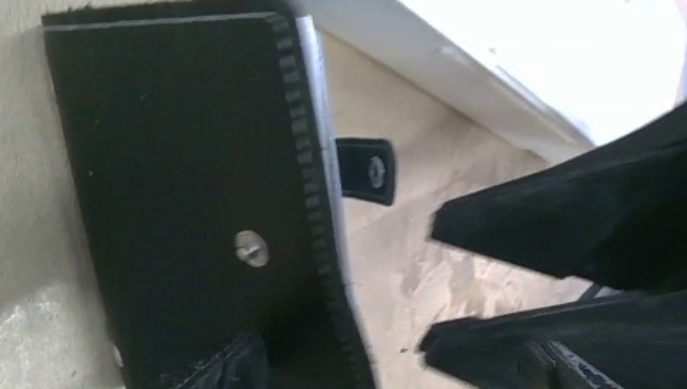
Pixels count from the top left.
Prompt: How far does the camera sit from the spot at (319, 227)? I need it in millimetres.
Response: 128mm

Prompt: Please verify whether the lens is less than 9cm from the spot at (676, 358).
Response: no

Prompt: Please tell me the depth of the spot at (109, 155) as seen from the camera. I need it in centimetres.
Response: 15.5cm

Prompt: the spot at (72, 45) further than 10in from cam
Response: no

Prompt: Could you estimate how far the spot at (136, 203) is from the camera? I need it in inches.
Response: 6.1in

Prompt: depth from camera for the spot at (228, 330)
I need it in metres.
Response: 0.154m

